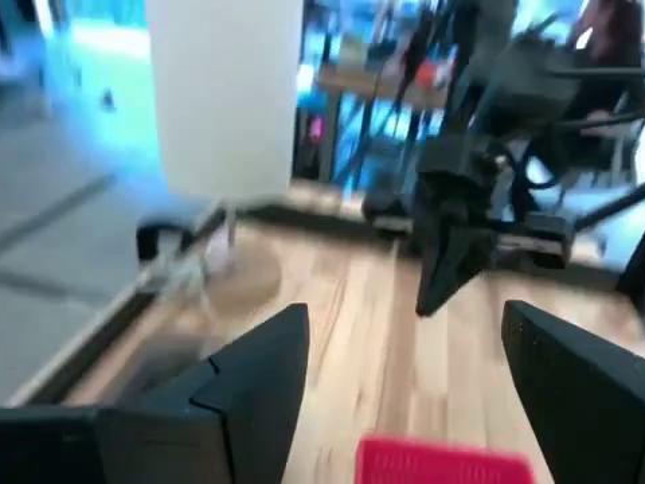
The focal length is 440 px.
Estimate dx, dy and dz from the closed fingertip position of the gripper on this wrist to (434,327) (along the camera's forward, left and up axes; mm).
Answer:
(507, -142, -103)

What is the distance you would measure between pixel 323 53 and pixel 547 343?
2.361m

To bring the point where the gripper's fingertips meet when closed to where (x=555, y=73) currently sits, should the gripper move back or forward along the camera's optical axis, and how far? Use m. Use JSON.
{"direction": "forward", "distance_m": 0.212}

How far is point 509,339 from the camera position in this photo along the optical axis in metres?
0.098

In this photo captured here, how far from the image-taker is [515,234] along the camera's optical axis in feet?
1.120

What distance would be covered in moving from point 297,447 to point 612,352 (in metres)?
0.423

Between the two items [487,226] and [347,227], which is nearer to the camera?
[487,226]

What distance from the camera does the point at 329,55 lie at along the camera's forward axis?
221.6 cm

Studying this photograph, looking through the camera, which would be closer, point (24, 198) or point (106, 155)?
point (24, 198)

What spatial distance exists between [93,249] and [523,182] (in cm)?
226.9

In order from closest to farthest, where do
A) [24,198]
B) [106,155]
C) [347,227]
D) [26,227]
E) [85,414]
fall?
1. [85,414]
2. [347,227]
3. [26,227]
4. [24,198]
5. [106,155]

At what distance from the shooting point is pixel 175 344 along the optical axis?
21.49 inches

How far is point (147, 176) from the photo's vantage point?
2.998 meters

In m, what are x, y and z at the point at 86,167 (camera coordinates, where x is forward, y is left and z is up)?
(3.023, 1.542, 0.491)

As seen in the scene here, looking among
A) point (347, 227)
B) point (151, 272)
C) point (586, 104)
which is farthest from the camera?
point (347, 227)

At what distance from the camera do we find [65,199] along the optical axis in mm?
2631

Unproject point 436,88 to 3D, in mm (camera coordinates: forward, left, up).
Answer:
(2034, -543, 733)

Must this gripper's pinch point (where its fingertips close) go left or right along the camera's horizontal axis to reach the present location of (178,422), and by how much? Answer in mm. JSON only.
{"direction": "left", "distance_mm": 37}

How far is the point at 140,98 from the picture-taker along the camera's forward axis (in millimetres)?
4208

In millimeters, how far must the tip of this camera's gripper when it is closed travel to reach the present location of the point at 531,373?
32

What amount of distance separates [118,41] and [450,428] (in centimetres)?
539.8

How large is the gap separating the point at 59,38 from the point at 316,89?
3.930 metres

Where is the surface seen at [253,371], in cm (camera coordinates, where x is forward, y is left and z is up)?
(7.1, 1.1, -2.1)

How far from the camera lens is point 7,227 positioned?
7.664 feet

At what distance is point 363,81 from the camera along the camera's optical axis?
6.978 feet

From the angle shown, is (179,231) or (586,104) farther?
(179,231)

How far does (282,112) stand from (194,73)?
0.318 ft
